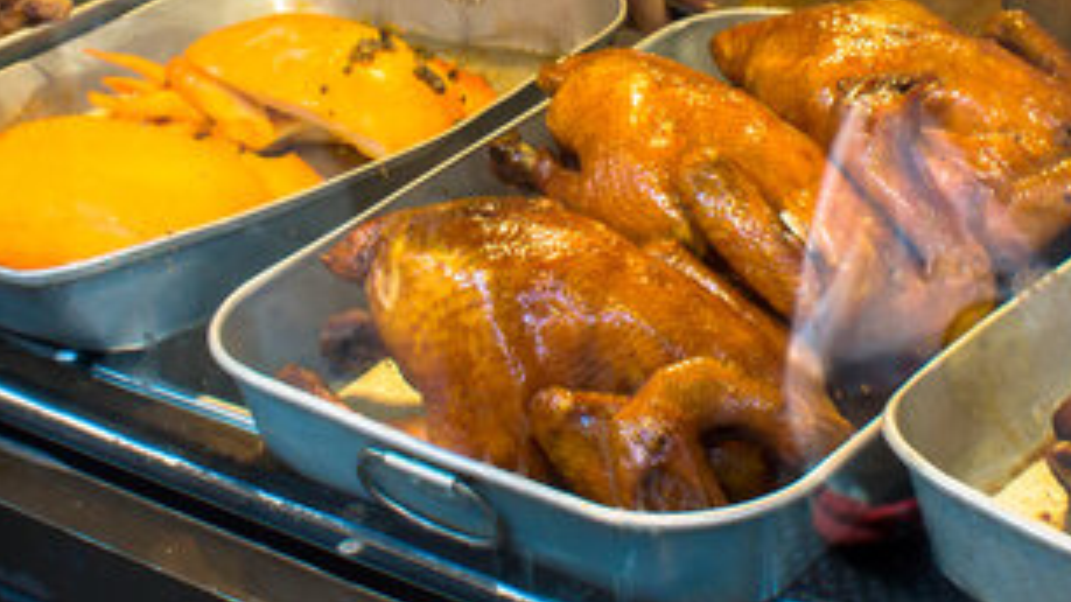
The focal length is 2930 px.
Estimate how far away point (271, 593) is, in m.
1.223
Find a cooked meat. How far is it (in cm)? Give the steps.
Position in the image: (582, 351)
Endpoints: (337, 246), (827, 449)
Size in pixels = √((827 - 337)² + (449 - 246)²) = 530 px
True size ≈ 21.8 cm
Depth = focal length · true size / size in pixels = 2930 · 21.8 / 530 = 120.5 cm
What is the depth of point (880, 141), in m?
1.271
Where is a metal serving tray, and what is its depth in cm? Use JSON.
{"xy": [162, 33], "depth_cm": 165.4}
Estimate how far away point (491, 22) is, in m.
1.648
